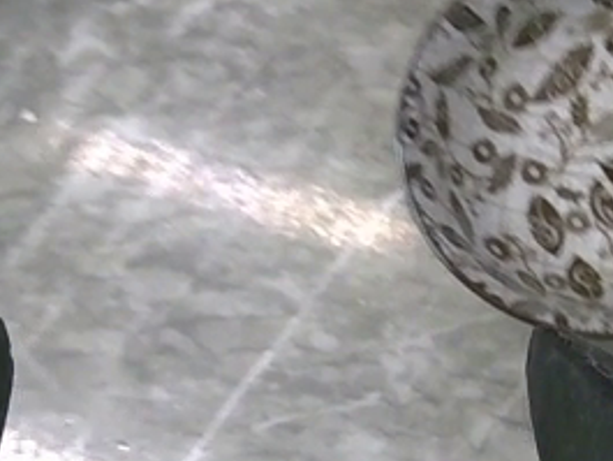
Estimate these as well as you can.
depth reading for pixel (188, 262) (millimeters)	336
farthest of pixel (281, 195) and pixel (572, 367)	pixel (281, 195)
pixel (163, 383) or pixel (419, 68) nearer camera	pixel (419, 68)
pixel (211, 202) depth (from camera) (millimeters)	337
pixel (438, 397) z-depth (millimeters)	304
